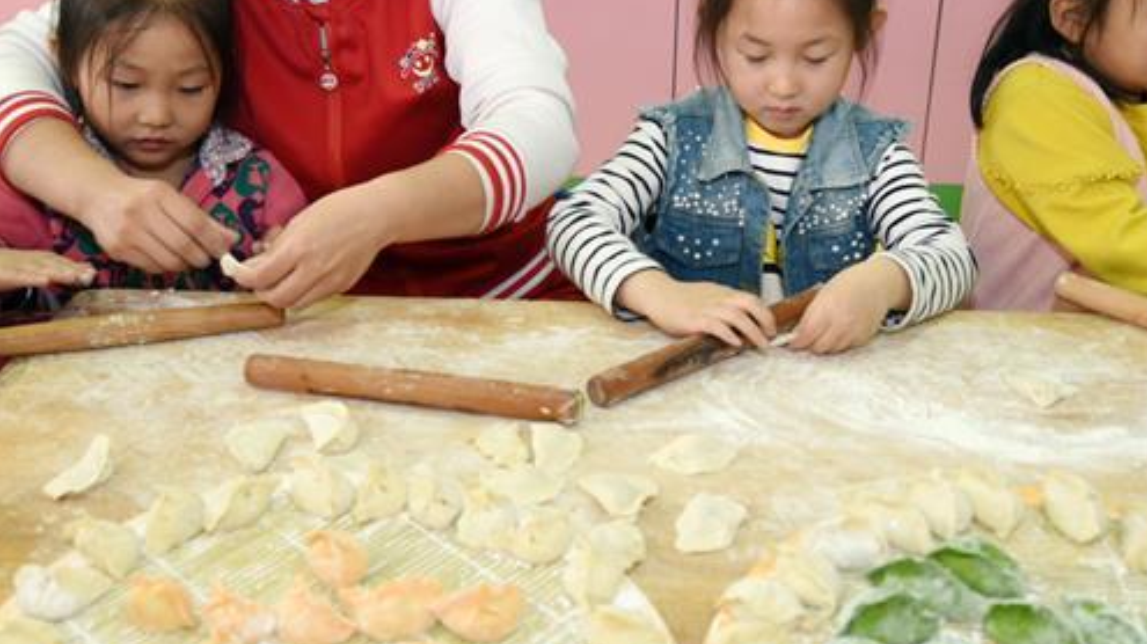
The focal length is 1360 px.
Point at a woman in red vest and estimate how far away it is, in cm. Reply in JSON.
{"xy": [327, 47], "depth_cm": 133.5}
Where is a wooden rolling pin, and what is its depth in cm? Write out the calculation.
Position in the image: (413, 388)
Edges: (242, 369), (580, 406)
Size in the image = √((580 − 242)² + (406 − 369)²) = 340 px
True size ≈ 25.2 cm
Depth = focal length × true size ÷ size in the image = 1360 × 25.2 ÷ 340 = 100.8 cm
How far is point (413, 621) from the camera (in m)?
0.801
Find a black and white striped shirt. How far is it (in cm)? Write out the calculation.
Position in the image: (640, 186)
Edges: (557, 209), (965, 242)
Size in the image = √((965 − 557)² + (242 − 209)²) = 409 px
True size ≈ 38.0 cm
Depth = focal length × true size ÷ size in the image = 1360 × 38.0 ÷ 409 = 126.4 cm
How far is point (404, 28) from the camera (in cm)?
133.1
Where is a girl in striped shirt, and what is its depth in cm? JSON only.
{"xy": [770, 156], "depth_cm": 134.7}
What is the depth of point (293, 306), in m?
1.138
